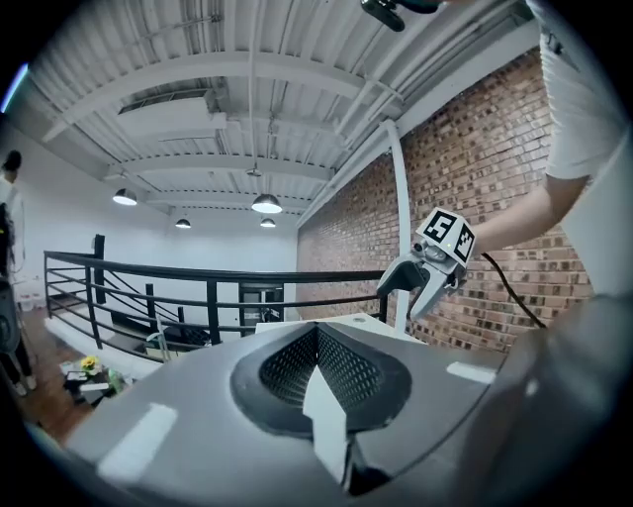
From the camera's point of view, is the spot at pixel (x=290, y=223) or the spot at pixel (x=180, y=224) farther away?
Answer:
The spot at pixel (x=290, y=223)
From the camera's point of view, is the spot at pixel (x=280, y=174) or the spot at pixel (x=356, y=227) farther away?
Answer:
The spot at pixel (x=280, y=174)
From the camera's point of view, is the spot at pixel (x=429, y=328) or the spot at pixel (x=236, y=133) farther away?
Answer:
The spot at pixel (x=236, y=133)
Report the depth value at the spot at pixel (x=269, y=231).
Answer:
551 centimetres
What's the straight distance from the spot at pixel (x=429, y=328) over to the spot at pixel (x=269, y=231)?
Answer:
546 centimetres
